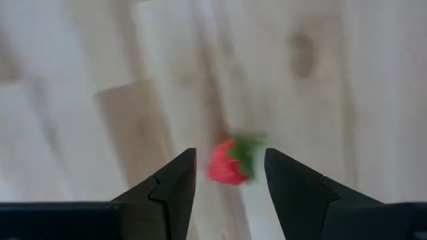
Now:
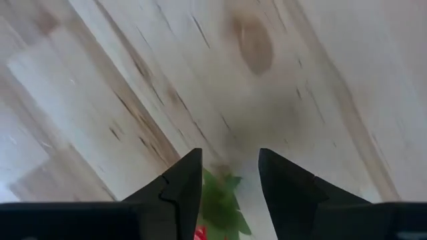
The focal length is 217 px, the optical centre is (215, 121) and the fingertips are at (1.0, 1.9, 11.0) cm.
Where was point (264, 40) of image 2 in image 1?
[312, 57]
